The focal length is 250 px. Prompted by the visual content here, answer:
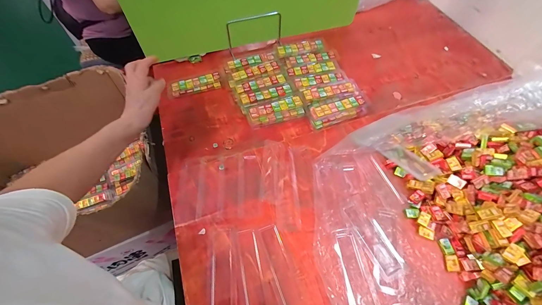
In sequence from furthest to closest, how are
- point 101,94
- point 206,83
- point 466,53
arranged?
point 101,94 > point 466,53 > point 206,83

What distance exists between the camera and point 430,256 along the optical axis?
422 mm

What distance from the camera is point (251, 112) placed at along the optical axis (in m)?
0.546

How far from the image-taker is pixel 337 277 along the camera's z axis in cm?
40.9

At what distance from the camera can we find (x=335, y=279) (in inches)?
15.99

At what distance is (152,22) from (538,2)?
997mm

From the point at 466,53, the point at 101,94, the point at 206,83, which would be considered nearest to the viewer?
the point at 206,83

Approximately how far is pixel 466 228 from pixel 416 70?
1.473 feet

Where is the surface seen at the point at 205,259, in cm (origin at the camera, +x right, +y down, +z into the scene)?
(-11.2, 18.1, 42.2)

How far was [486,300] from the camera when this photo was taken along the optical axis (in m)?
0.377

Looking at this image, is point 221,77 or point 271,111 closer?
point 271,111

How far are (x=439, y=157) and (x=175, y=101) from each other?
586 mm

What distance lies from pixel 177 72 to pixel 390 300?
682 mm

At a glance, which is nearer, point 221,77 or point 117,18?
point 221,77

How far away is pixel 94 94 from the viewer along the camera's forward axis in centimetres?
78.3

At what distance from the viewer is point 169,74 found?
25.72 inches

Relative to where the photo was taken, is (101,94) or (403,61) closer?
(403,61)

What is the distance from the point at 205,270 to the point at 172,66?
1.738 ft

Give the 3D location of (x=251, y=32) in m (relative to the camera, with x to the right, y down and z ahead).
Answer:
(-0.055, -0.346, 0.717)

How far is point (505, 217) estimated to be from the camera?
37.8 centimetres

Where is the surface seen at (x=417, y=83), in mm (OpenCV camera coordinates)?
(388, -181, 657)

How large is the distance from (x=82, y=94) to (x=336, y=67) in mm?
763

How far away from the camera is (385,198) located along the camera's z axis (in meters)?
0.475
